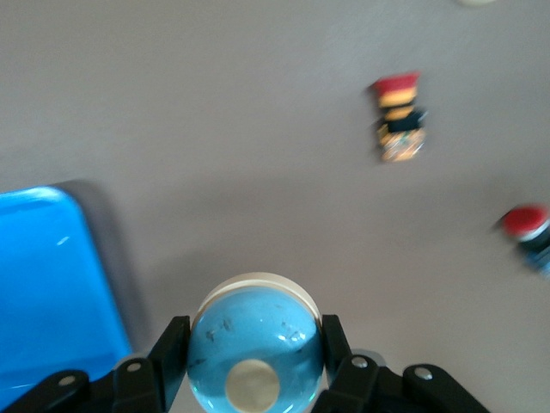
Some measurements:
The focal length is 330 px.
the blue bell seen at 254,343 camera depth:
123 millimetres.
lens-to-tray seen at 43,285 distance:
380 millimetres.
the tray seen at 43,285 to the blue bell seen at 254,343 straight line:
368 millimetres.
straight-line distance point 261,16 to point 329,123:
120 millimetres.
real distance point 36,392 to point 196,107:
284 millimetres.
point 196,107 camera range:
334 millimetres.
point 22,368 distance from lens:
407 millimetres.
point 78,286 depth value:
380 millimetres.
